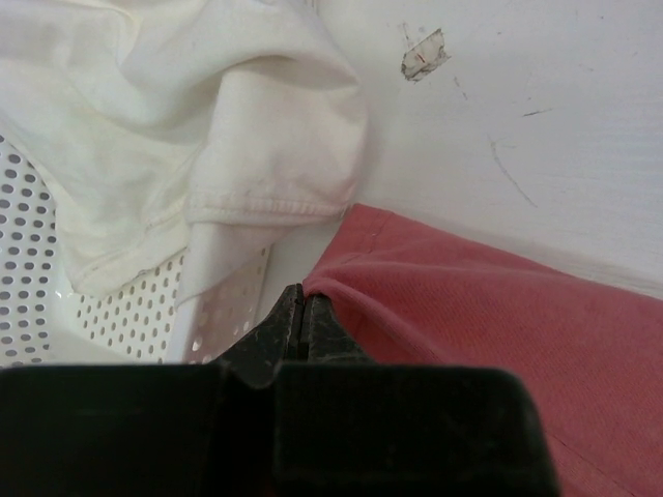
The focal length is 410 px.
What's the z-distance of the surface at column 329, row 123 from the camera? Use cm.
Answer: About 18.4 cm
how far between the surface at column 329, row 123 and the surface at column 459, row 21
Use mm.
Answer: About 112 mm
